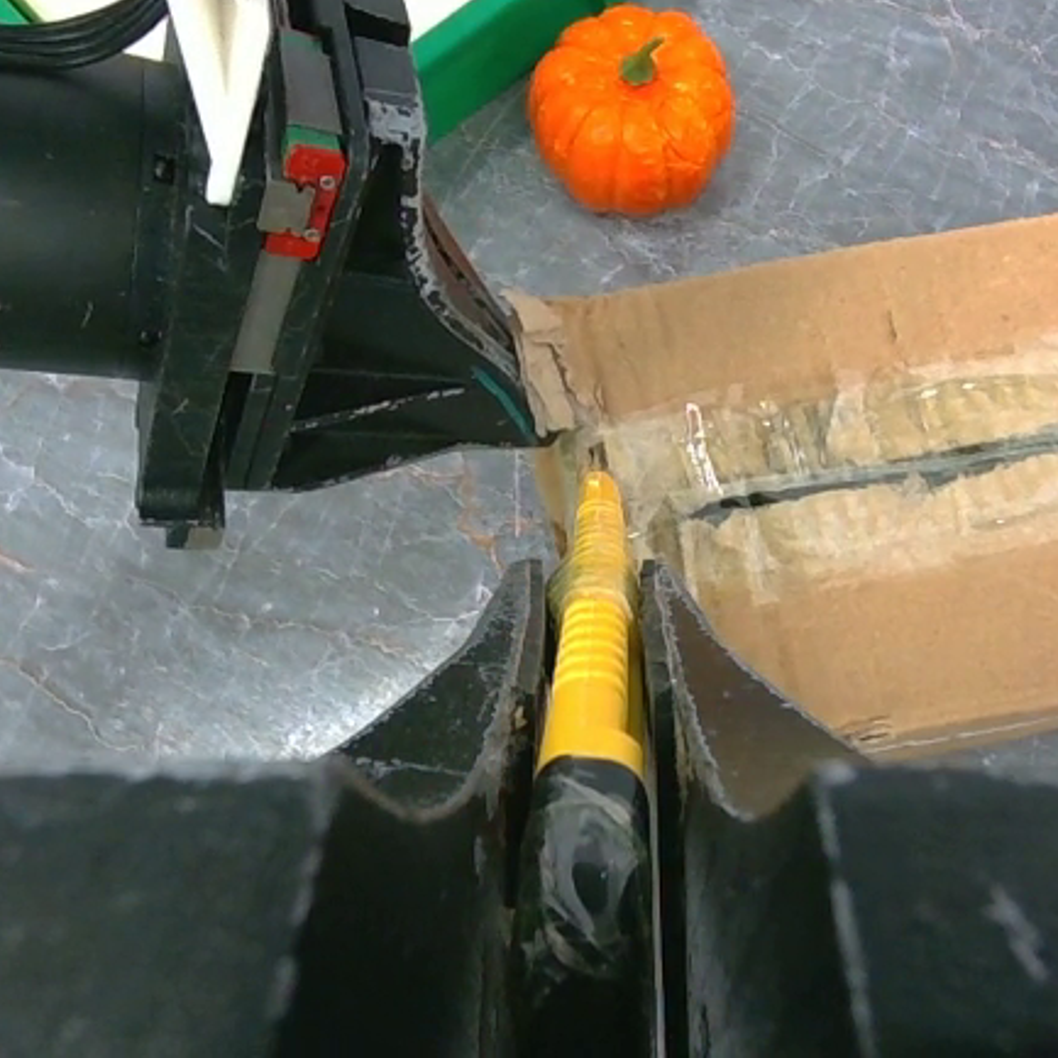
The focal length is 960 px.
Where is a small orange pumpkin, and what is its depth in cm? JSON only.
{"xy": [631, 98], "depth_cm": 34.7}
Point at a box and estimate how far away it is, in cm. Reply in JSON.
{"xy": [1022, 477], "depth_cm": 21.5}
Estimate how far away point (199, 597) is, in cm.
34.5
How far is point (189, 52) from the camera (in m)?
0.119
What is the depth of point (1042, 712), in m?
0.198
